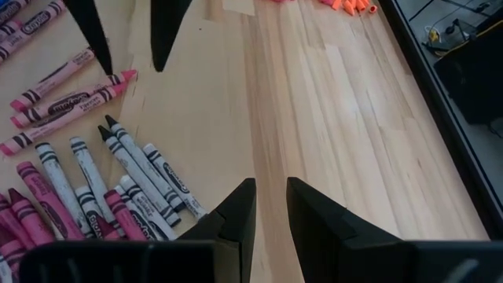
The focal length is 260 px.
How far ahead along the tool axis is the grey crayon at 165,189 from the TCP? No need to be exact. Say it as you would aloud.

Six centimetres

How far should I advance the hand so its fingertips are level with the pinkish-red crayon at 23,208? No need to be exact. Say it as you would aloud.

Three centimetres

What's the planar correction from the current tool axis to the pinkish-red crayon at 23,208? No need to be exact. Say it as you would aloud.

Fourteen centimetres left, three centimetres down

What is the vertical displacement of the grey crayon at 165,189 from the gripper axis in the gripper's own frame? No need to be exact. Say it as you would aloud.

Four centimetres down

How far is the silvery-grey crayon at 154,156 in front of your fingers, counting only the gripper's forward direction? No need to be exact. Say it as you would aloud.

Eight centimetres

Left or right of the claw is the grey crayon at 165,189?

Left

